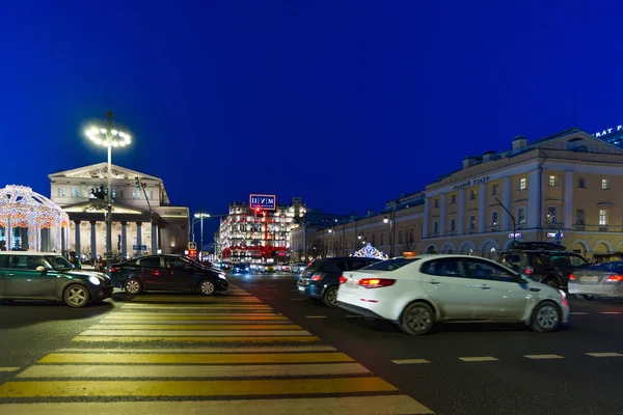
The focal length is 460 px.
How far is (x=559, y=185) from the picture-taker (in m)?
50.9

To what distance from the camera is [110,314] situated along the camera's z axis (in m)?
11.6

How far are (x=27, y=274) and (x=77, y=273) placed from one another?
1291mm

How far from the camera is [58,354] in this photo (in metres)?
7.20

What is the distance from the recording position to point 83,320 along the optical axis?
35.1 feet

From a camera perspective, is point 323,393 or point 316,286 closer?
point 323,393

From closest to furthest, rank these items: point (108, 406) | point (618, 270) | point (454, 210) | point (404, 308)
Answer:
point (108, 406)
point (404, 308)
point (618, 270)
point (454, 210)

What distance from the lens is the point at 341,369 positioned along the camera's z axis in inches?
256

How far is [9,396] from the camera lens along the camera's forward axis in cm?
517

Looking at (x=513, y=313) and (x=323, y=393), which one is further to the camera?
(x=513, y=313)

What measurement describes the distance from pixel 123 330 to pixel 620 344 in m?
9.73

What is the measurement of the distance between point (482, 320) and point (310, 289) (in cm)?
599

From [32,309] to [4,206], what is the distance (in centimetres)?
1434

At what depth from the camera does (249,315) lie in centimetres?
1184

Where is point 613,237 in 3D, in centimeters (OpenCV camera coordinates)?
(3390, 333, 5166)

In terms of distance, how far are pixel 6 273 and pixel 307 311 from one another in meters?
8.45

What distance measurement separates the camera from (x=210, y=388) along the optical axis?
5.59 meters

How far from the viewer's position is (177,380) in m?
5.90

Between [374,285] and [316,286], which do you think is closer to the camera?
[374,285]

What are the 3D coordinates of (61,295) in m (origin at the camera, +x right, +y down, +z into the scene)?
(-6.97, 2.45, 12.84)

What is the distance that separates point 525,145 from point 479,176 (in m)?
7.66

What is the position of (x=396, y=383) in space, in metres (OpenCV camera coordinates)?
(1.09, 2.27, 5.94)

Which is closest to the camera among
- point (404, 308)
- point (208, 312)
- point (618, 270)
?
point (404, 308)
